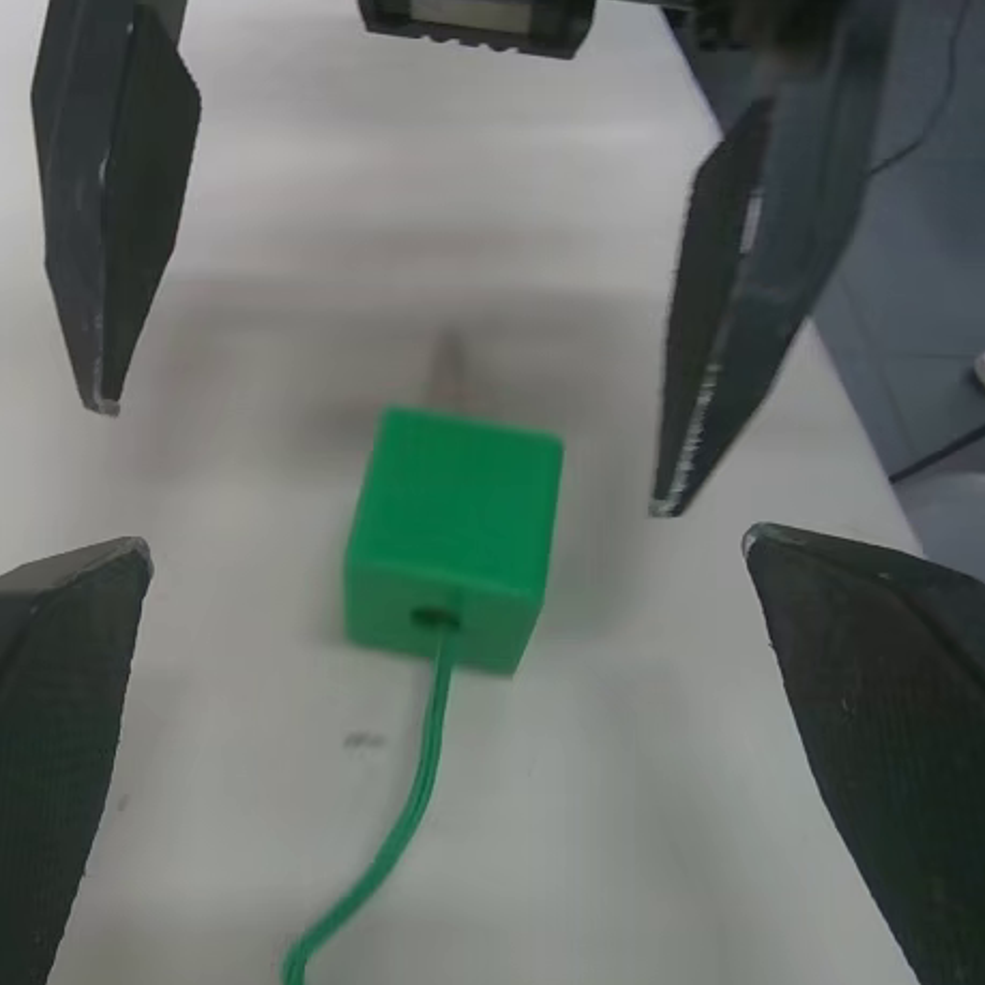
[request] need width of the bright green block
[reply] approximately 27 millimeters
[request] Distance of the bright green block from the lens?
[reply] approximately 119 millimeters
